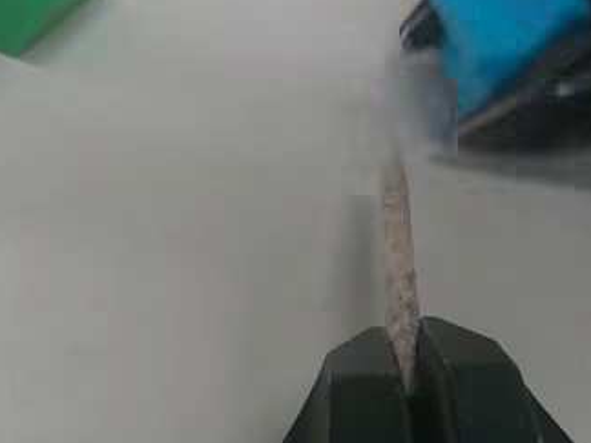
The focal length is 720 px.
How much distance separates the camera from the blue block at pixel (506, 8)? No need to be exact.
0.14 metres
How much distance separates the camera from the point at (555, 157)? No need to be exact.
0.16 metres
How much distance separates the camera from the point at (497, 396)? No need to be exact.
0.07 metres
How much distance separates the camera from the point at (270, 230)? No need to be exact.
0.14 metres
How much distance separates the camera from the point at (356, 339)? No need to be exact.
0.09 metres
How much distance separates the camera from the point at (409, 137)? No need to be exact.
0.16 metres
